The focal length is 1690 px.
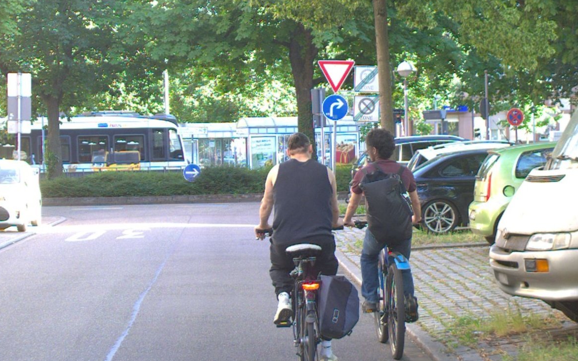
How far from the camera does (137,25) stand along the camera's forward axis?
184ft

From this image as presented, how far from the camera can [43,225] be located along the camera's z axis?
3538cm

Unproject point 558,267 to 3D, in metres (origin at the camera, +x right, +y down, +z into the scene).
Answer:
(1.97, 0.63, 12.41)

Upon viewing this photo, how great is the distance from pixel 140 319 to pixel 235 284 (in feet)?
13.5

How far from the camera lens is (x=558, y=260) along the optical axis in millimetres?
12401

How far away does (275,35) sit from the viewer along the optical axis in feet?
184

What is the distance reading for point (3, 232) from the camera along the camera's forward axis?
34.2 m

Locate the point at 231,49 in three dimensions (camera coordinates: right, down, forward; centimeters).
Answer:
(-181, -412, 5353)

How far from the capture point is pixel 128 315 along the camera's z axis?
54.1 feet

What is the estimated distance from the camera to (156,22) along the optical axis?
53.9m

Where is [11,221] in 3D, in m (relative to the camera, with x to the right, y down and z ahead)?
(-5.72, 0.83, 34.67)

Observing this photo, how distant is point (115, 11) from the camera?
5495 cm

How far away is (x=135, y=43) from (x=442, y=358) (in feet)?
142

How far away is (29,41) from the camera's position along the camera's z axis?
2318 inches
